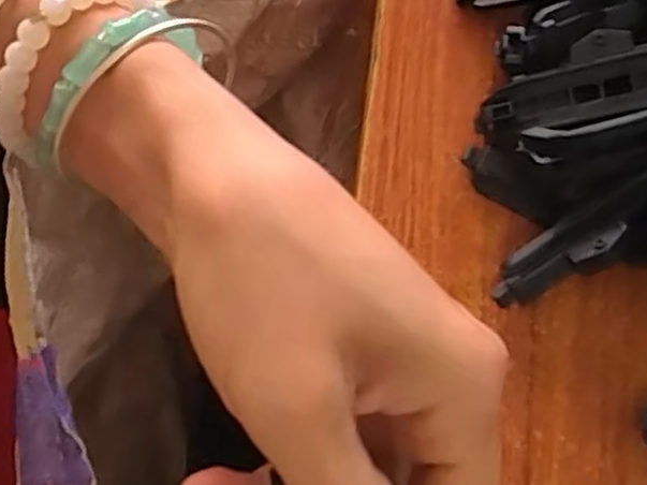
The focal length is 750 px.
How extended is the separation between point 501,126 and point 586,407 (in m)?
0.10

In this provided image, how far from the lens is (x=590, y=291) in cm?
25.3

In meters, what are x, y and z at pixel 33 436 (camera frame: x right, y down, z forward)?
(-0.105, 0.070, 0.274)

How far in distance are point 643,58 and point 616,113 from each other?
0.064 ft

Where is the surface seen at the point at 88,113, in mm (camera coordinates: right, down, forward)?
(-59, -33, 191)

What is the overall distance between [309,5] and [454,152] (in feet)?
0.39

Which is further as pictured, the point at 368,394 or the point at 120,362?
the point at 120,362

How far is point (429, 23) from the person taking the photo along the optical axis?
0.28 meters

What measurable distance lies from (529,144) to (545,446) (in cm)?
9.7

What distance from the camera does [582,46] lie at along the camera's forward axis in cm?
25.4

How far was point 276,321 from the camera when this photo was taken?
0.478 feet

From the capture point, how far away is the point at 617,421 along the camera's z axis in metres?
0.24

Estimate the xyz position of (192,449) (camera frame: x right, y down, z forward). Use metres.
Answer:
(-0.078, 0.124, 0.452)

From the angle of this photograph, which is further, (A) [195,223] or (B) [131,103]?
(B) [131,103]

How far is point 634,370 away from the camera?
0.817 feet

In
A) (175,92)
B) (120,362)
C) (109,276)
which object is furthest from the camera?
(120,362)

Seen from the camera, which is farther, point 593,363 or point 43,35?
point 593,363

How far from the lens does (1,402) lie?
44.2cm

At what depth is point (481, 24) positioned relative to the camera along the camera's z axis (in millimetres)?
276

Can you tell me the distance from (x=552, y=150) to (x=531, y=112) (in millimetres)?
20

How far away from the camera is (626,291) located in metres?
0.25

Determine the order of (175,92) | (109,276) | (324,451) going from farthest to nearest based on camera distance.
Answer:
(109,276)
(175,92)
(324,451)
